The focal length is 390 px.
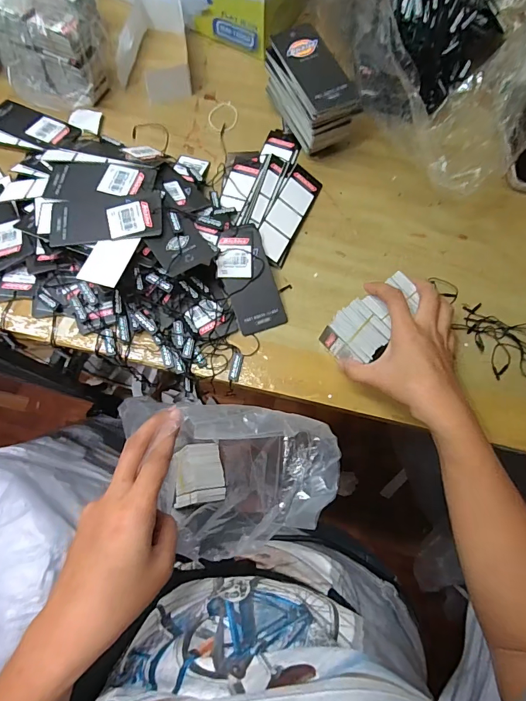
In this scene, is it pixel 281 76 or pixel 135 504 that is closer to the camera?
pixel 135 504

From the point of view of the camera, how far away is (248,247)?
40.6cm

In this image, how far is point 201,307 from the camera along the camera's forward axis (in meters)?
0.399

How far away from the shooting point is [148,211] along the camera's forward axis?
381mm

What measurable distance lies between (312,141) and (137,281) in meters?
0.245

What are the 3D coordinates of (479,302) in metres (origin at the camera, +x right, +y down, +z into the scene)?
(0.228, -0.050, 0.412)

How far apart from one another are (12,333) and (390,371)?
375 millimetres

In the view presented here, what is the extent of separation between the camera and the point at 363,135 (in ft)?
1.598

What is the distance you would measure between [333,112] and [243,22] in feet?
0.649

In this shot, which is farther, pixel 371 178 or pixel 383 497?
pixel 383 497

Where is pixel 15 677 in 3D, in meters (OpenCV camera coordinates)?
(-0.137, 0.182, 0.216)

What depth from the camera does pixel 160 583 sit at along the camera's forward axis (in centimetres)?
23.5

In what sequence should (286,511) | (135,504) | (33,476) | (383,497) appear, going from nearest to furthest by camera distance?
1. (135,504)
2. (286,511)
3. (33,476)
4. (383,497)

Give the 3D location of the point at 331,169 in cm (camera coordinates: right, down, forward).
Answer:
(8.2, -21.4, 46.5)

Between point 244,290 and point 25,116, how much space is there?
35.0cm

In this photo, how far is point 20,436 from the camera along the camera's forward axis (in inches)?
50.49

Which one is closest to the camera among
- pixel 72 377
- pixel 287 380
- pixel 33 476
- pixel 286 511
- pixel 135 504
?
pixel 135 504

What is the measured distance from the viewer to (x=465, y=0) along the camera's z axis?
1.443ft

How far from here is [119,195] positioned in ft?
1.290

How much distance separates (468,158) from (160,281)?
335 mm

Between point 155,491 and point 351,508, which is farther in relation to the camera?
point 351,508

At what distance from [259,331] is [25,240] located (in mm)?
265

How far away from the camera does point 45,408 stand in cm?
126.6
